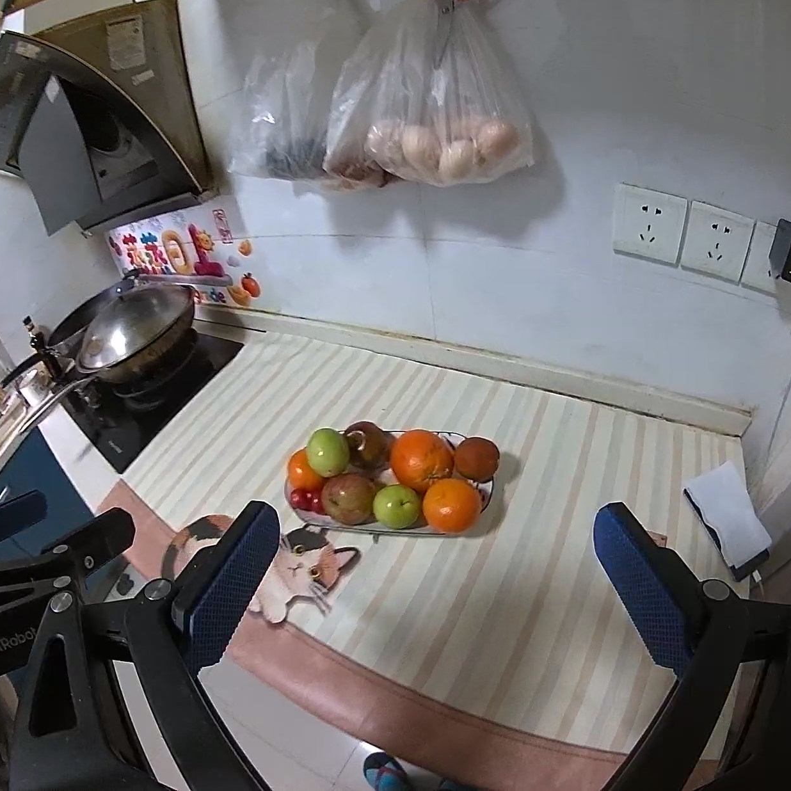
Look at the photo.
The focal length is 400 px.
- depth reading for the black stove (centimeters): 67.6
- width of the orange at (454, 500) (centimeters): 6.4
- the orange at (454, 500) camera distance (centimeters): 41.7
